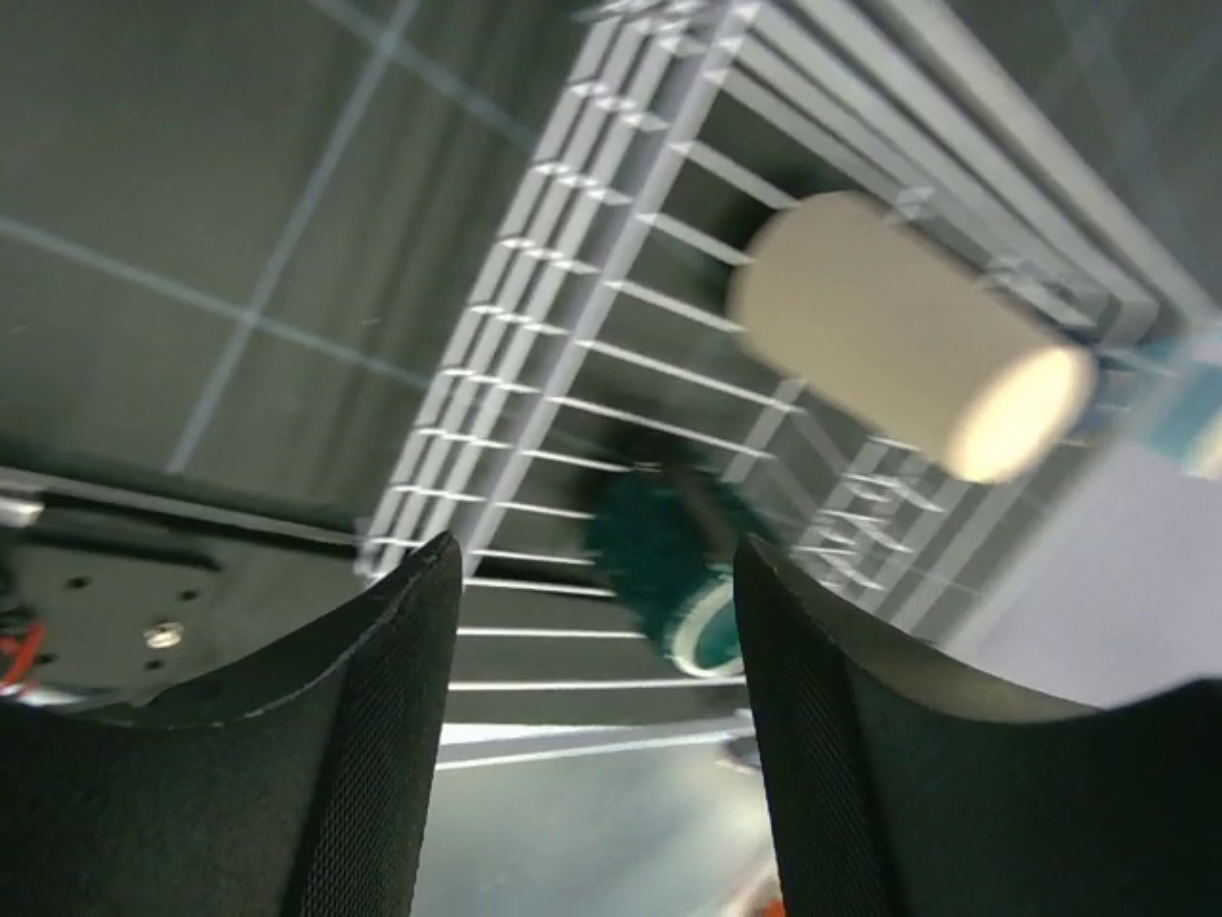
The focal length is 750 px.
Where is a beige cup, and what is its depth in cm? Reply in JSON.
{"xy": [846, 300], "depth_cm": 30.4}
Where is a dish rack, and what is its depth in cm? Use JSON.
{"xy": [676, 96], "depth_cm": 30.6}
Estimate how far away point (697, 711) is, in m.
0.607
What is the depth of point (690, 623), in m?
0.326
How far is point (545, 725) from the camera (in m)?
0.510
